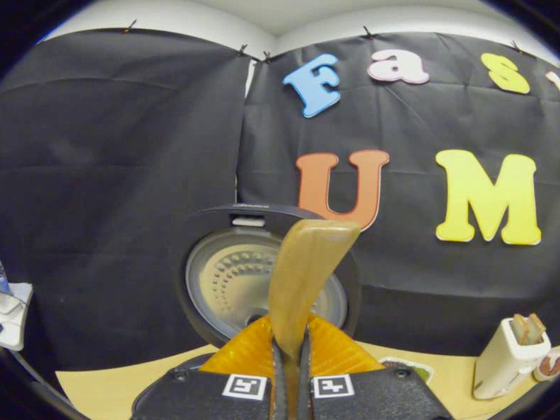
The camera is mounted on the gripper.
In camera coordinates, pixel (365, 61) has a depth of 0.696m.
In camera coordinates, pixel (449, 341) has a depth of 0.441m.
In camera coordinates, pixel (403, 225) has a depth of 0.605m.
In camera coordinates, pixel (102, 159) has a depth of 0.584m.
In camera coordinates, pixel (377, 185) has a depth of 0.661m.
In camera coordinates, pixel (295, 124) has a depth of 0.853m.
